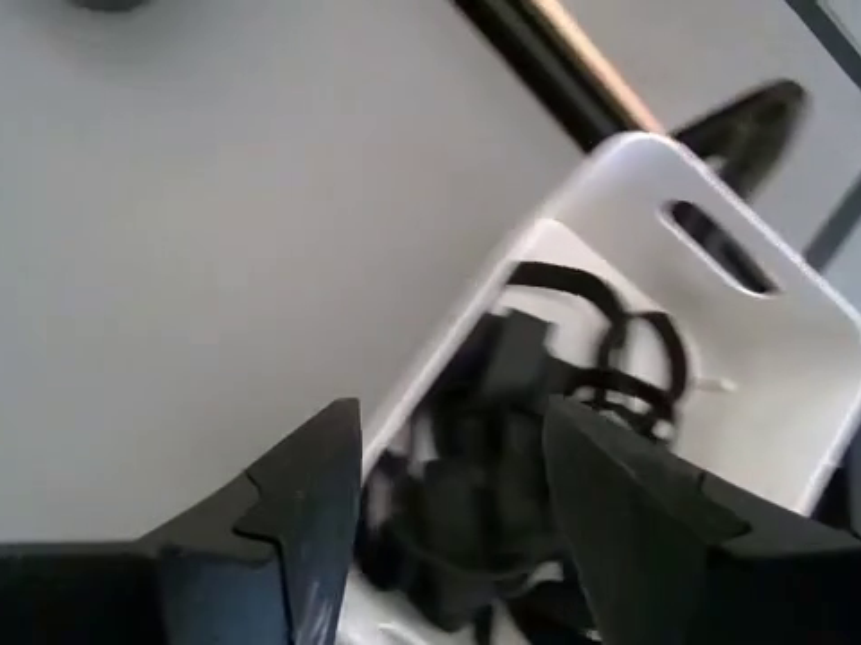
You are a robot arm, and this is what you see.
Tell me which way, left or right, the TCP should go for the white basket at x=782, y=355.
right

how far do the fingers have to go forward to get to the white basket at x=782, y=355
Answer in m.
0.131 m

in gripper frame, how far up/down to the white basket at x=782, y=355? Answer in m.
0.043 m down

